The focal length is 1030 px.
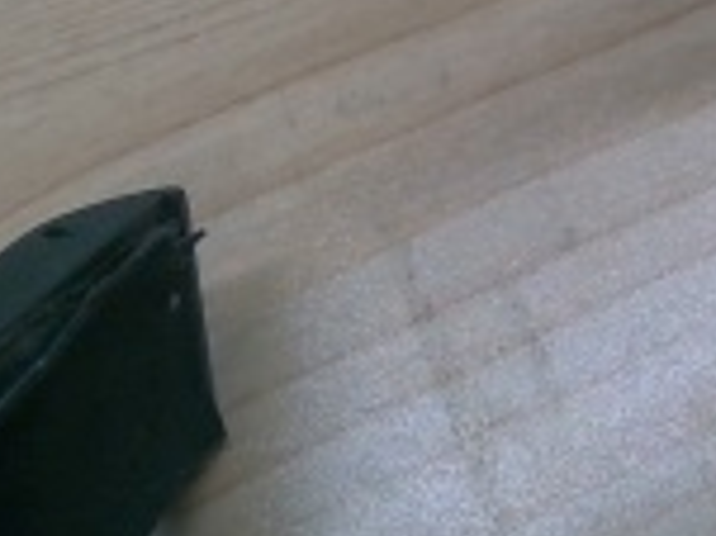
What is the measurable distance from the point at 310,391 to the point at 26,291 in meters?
0.04

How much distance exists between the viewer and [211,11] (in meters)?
0.12

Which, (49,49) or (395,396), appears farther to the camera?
(49,49)

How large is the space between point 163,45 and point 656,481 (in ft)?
0.24

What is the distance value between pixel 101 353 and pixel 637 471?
4.8 cm

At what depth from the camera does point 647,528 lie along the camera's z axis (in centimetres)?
9.3

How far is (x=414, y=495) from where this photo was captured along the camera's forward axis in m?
0.10

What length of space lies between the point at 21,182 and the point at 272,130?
2.7 centimetres

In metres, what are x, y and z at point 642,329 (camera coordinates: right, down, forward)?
(0.028, 0.006, 0.099)

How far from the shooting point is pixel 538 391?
99mm

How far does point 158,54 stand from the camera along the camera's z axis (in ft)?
0.40

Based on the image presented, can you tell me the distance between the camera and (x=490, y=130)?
0.11 metres

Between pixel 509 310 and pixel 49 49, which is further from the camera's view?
pixel 49 49

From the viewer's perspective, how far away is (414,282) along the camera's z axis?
0.348ft

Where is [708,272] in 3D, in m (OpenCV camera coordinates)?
(0.035, 0.001, 0.099)

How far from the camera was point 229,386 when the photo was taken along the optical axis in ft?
0.35

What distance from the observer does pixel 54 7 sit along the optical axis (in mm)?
127

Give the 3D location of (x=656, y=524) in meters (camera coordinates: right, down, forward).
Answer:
(0.027, 0.023, 0.093)
